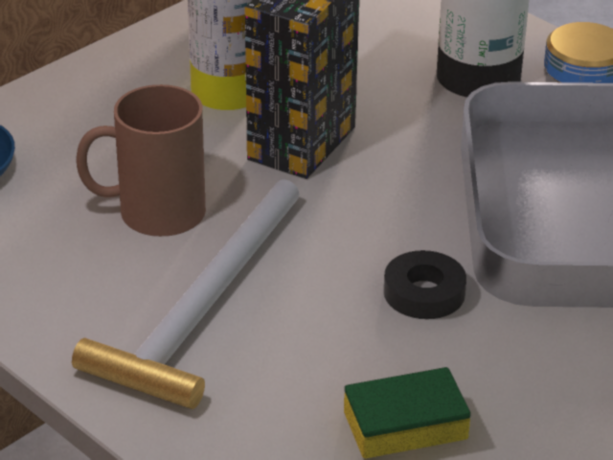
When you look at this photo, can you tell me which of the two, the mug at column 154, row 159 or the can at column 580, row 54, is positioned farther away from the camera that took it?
The can
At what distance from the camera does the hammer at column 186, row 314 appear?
1.46 m
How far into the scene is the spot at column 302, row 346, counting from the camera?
1.47 m
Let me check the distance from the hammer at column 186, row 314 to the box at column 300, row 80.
0.26 m
